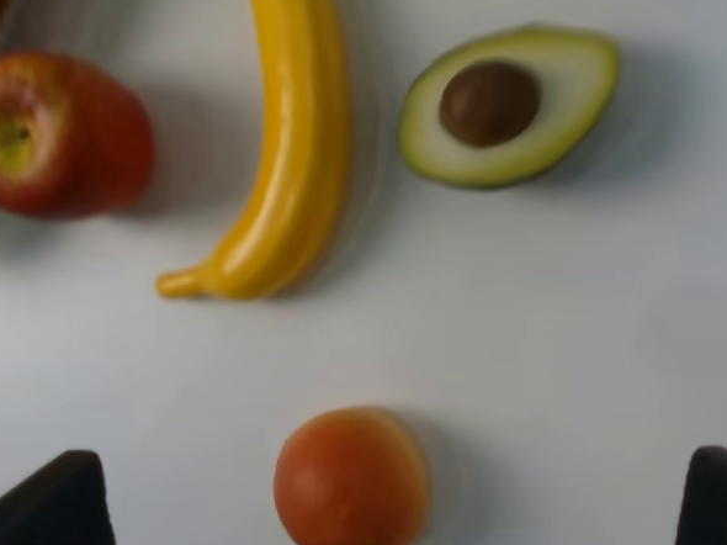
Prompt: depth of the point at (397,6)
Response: 336 mm

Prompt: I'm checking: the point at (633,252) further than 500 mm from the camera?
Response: no

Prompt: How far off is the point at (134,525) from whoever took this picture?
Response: 378 mm

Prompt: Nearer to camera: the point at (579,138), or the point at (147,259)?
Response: the point at (579,138)

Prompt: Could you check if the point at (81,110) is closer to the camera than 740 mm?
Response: yes

